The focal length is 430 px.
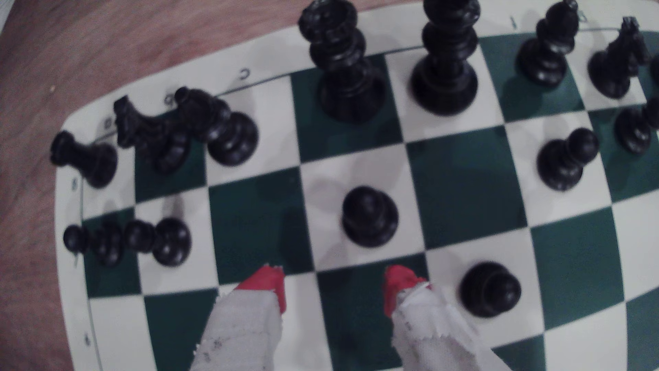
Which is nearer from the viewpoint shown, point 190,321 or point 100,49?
point 190,321

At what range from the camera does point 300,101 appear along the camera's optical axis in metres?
0.157

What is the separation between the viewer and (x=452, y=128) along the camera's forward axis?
0.476 ft

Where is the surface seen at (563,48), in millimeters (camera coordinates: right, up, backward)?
(75, 50, -120)

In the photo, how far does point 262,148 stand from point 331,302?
6.2 centimetres

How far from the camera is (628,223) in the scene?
0.126 m

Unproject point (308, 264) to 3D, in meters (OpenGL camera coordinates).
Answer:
(-0.013, -0.024, -0.144)

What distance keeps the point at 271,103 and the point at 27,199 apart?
165 mm

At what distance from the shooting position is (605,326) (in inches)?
4.72

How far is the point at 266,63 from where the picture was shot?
0.534ft

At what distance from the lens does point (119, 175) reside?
16.5cm

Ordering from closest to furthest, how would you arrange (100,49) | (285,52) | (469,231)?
(469,231) < (285,52) < (100,49)

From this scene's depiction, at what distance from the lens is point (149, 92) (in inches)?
6.75

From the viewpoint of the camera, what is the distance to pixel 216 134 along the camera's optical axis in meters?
0.135

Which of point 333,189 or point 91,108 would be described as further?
point 91,108

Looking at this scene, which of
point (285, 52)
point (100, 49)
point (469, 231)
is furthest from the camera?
point (100, 49)

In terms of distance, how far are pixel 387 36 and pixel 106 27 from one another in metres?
0.165

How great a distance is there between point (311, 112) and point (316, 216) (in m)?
0.039

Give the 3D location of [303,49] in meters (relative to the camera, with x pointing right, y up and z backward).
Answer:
(-0.017, 0.058, -0.161)

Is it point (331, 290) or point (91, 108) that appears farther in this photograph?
point (91, 108)

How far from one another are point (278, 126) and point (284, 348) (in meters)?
0.081

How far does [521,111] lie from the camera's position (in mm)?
142

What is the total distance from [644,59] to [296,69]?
0.450 ft
